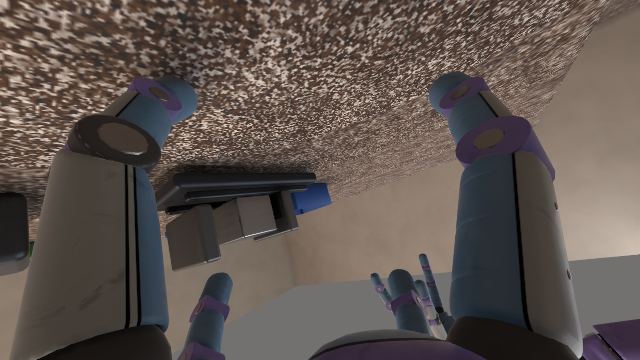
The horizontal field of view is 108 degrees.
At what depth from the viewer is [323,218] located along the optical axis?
3.524 metres

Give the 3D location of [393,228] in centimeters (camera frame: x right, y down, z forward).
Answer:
(88.8, 58.6, 285.8)

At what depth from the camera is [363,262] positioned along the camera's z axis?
3124mm

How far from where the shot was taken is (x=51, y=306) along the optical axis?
0.139 ft

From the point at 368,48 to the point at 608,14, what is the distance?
2.806 meters

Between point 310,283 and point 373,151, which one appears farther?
point 310,283

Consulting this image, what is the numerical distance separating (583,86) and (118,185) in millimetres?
2888

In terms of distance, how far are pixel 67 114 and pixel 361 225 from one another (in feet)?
10.296

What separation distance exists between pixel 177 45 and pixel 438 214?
110.62 inches

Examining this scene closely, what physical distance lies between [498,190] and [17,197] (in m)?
0.333

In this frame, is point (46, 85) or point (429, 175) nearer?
point (46, 85)

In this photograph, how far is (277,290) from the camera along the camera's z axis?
3.610 metres

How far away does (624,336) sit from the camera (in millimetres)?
374

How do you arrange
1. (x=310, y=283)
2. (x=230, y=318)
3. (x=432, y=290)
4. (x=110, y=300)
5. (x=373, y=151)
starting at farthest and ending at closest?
(x=310, y=283)
(x=230, y=318)
(x=432, y=290)
(x=373, y=151)
(x=110, y=300)

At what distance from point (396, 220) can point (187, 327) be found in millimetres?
2658

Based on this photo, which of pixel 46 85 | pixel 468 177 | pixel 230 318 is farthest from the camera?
pixel 230 318

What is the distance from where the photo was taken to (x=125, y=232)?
0.180 ft

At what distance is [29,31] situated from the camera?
0.295 ft

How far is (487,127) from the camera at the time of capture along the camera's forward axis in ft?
0.265

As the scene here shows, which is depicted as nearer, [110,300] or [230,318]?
[110,300]

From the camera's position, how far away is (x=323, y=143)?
30.5cm

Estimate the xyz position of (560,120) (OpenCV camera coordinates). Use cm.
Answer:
(198.2, -49.0, 195.0)

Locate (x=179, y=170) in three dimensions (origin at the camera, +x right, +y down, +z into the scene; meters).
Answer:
(-0.154, -0.010, 0.259)
